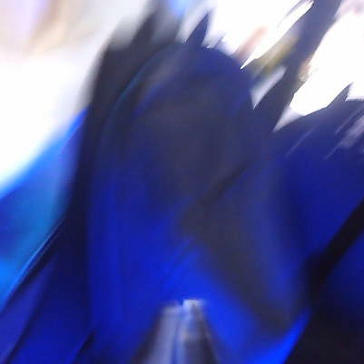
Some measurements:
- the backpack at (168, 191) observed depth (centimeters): 40.7
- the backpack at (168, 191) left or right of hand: left
